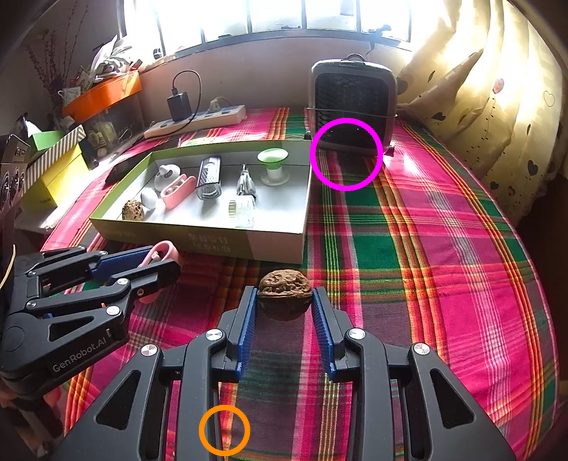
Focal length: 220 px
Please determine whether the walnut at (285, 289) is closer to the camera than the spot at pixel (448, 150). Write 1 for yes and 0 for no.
1
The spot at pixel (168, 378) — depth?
6.3 cm
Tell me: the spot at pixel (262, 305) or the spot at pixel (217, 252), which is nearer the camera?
The spot at pixel (262, 305)
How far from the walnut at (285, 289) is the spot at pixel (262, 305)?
1.5 cm
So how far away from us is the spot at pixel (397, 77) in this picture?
35.2 cm
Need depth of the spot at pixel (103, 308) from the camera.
7.3 cm
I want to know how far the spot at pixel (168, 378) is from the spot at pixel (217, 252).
11.1 cm
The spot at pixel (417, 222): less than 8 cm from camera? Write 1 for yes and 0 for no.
0
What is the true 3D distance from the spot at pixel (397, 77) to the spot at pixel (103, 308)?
60.4 cm
